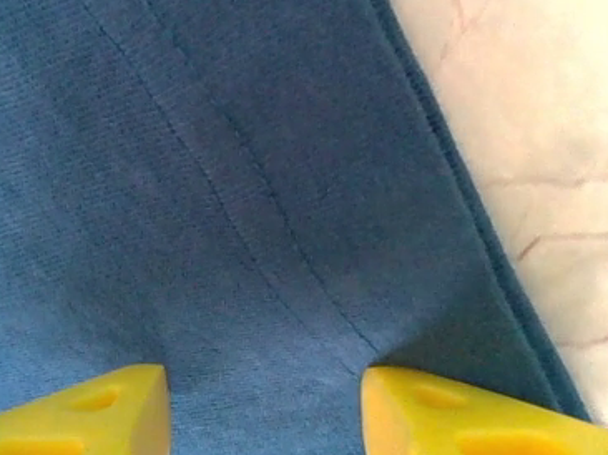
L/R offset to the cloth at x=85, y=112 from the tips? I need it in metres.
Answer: 0.022 m left, more or less.
